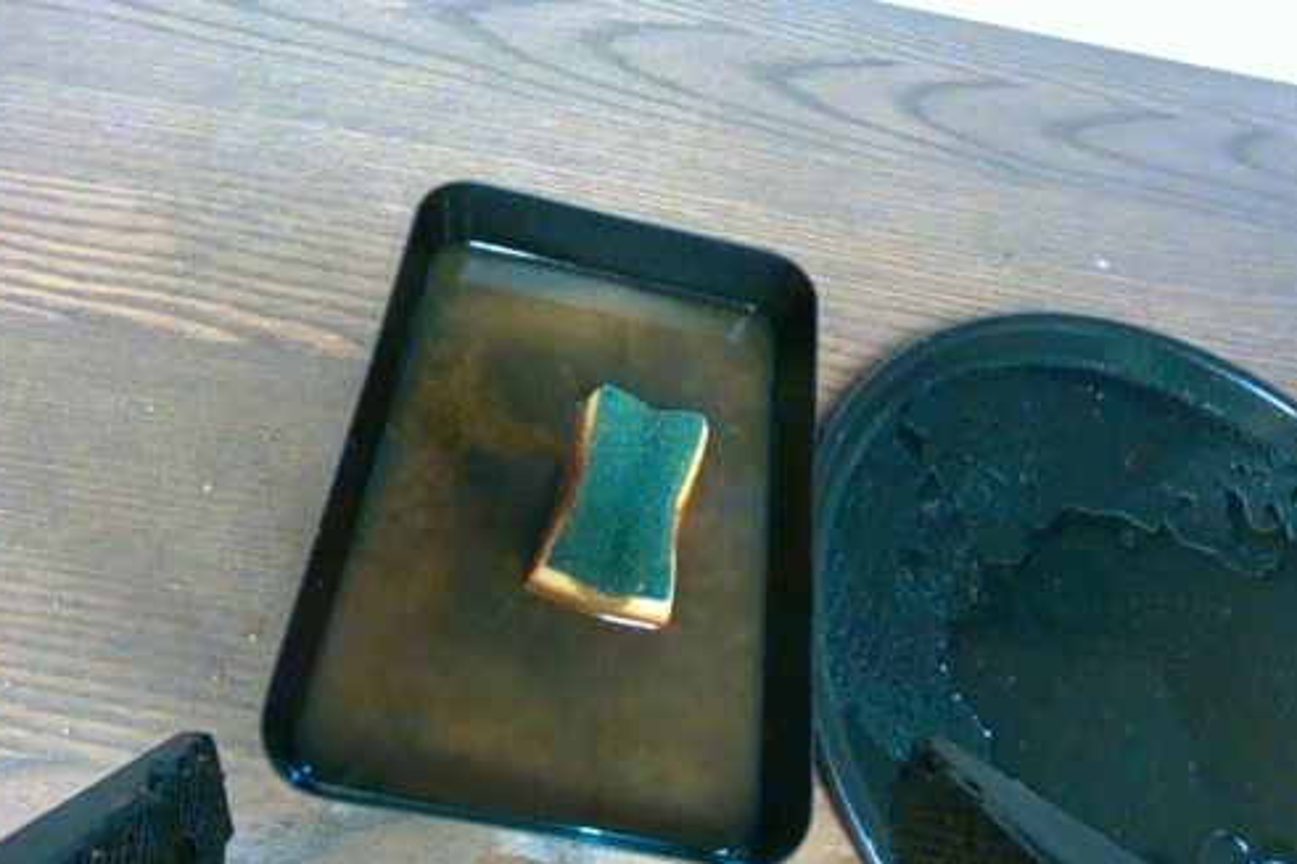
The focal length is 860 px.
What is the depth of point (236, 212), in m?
0.409
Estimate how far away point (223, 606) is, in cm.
32.5
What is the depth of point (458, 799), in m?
0.305
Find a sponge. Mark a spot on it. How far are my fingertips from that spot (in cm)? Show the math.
Where the fingertips would meet: at (554, 781), depth ~ 9.5 cm
Sponge: at (603, 569), depth ~ 32.6 cm
Ahead = object depth - fingertip depth = 32.6 - 9.5 = 23.1 cm
Right of the fingertips ~ 1.6 cm
Down from the fingertips ~ 0.1 cm
Distance = sqrt(ahead**2 + right**2 + down**2) = sqrt(23.1**2 + 1.6**2 + 0.1**2) = 23.2 cm
